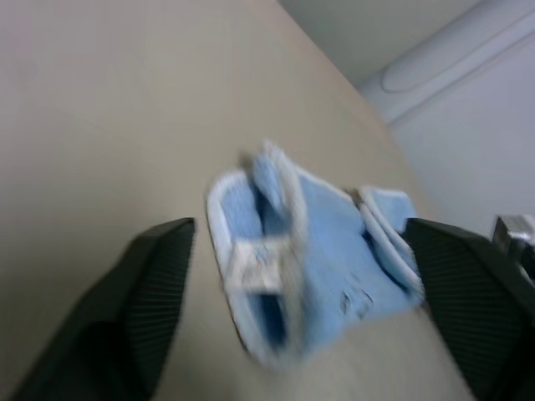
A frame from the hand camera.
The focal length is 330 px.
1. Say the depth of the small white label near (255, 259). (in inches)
I'd estimate 6.0 in.
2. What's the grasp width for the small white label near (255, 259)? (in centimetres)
Probably around 2.3 cm.
